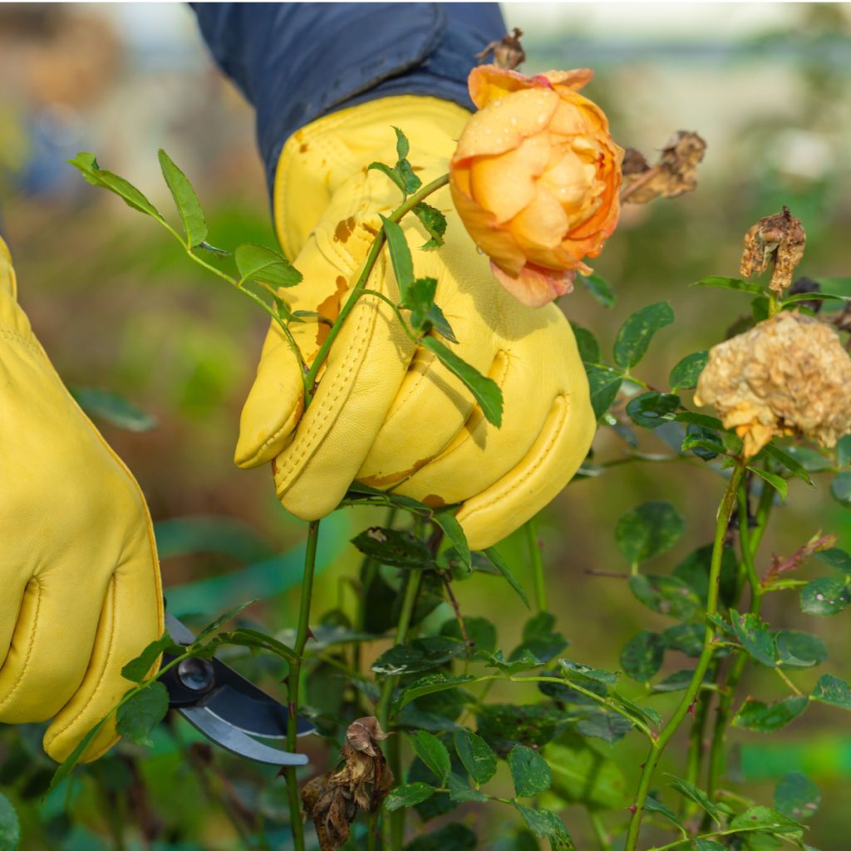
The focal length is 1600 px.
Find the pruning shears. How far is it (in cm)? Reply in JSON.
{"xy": [228, 706], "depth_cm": 60.4}
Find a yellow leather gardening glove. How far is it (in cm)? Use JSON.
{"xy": [382, 364], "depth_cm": 53.8}
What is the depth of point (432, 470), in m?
0.563
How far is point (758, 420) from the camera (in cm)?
47.3
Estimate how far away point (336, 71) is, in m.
0.723
